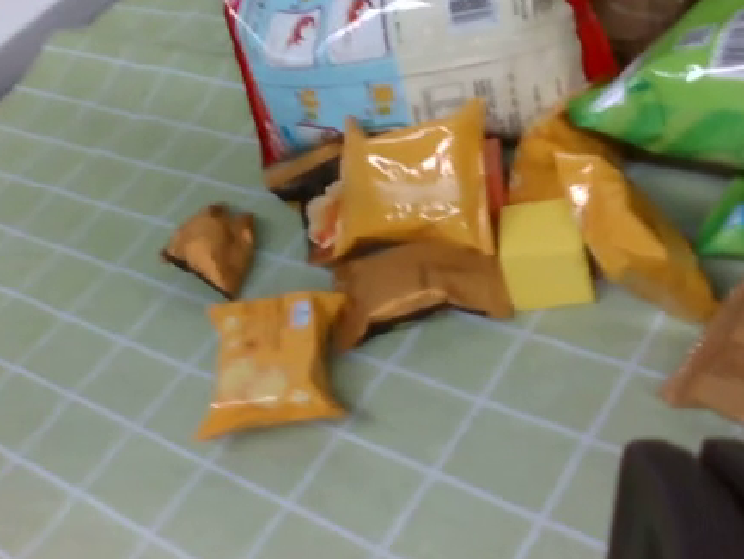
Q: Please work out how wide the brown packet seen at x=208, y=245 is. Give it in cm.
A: 3.9 cm
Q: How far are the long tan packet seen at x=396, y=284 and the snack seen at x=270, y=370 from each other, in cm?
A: 7.3 cm
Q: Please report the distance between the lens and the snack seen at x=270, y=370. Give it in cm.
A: 45.1 cm
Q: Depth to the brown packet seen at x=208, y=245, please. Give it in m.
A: 0.524 m
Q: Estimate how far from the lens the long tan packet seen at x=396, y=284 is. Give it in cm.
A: 47.7 cm
